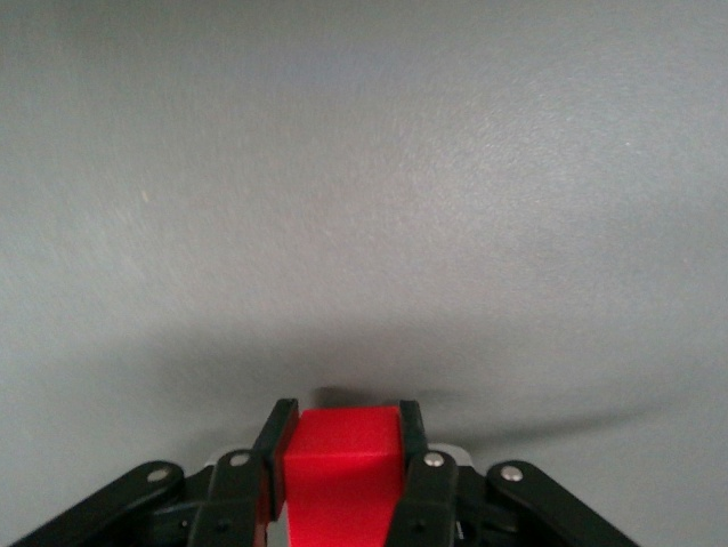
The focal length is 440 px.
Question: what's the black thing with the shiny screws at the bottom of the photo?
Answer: a robot gripper

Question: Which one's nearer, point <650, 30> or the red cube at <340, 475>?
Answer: the red cube at <340, 475>

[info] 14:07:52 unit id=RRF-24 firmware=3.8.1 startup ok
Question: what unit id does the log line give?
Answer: the unit id in the log is RRF-24.

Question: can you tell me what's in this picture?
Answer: a black robot gripper is holding a bright red block over a plain grey surface.

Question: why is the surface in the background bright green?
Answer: it's not green, it's grey

